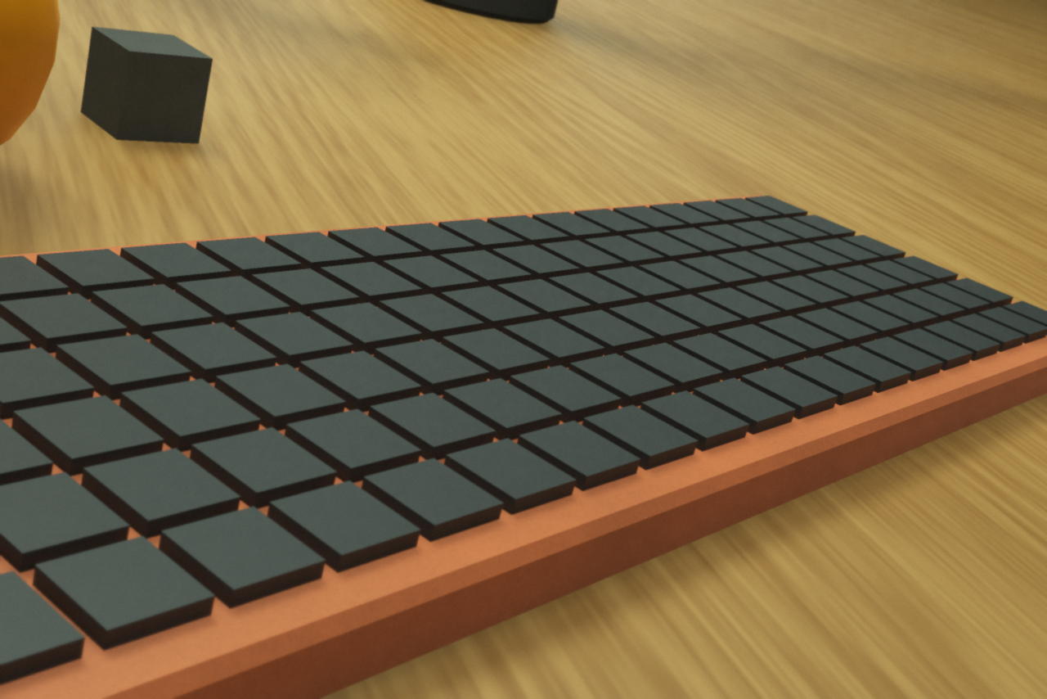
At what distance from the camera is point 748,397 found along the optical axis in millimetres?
294

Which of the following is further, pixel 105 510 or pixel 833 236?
pixel 833 236

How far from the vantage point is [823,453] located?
0.951 feet

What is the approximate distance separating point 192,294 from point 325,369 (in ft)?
0.121

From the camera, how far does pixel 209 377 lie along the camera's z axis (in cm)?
24.3

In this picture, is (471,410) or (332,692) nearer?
(332,692)

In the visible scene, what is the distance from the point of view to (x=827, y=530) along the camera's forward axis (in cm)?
28.3

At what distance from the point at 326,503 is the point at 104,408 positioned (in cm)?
4.0

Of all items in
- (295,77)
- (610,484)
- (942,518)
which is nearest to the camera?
(610,484)

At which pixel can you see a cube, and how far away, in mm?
(146, 86), 413 mm

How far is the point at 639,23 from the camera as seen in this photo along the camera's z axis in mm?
999

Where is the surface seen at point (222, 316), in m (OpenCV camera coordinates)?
(-0.058, -0.006, 0.267)

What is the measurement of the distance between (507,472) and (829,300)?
173 millimetres

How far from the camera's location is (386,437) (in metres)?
0.233

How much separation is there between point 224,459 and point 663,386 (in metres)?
0.106

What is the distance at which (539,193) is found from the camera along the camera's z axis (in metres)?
0.479

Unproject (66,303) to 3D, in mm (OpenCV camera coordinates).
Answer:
(-83, -8, 253)

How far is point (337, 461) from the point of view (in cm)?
22.2
